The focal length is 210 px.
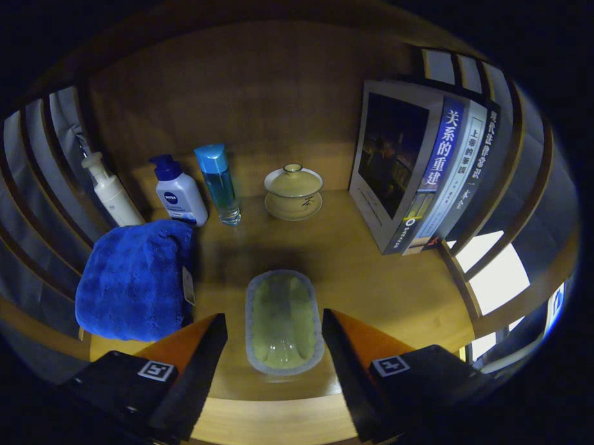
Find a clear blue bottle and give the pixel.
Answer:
(220, 184)

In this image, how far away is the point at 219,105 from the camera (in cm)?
24.6

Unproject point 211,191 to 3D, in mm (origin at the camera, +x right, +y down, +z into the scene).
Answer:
(-125, -54, 289)

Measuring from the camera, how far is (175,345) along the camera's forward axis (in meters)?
0.08

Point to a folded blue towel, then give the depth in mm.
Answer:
(136,280), 178 mm

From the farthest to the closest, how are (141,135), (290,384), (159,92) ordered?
(141,135)
(159,92)
(290,384)

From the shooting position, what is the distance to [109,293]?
0.16m

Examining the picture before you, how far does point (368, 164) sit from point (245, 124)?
0.624 ft

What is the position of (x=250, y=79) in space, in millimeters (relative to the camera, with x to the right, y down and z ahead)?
(-55, -230, 221)

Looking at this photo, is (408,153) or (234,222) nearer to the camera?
(408,153)

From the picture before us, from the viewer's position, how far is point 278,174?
1.047ft

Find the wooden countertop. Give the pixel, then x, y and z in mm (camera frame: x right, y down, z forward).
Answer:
[384, 284], at (115, 89, 246)

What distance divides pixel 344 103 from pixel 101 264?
1.422 ft

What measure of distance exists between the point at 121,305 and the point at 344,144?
0.40 m

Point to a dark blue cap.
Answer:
(166,169)

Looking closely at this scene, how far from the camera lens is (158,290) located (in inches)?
6.80

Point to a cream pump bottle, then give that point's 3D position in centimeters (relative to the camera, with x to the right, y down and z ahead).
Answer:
(112, 191), at (-28.7, -6.4, 23.4)

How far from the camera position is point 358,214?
1.115ft

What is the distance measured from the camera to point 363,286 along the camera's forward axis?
0.808ft

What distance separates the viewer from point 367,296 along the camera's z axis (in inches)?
9.24

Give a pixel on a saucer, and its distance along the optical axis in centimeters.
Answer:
(294, 215), 31.7 centimeters

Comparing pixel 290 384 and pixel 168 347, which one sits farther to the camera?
pixel 290 384

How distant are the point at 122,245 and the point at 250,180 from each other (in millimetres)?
244
